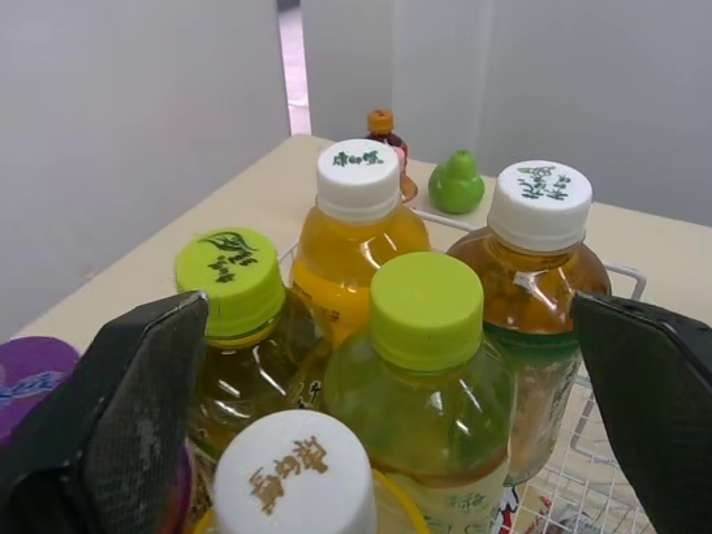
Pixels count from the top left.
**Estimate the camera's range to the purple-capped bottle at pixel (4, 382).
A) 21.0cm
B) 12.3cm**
B) 12.3cm

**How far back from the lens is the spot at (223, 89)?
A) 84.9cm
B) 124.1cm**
A) 84.9cm

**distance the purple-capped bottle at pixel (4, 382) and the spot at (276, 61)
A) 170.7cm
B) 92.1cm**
B) 92.1cm

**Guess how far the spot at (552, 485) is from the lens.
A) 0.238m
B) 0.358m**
B) 0.358m

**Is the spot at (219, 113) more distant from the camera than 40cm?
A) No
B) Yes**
B) Yes

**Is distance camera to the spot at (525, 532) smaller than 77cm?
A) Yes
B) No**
A) Yes

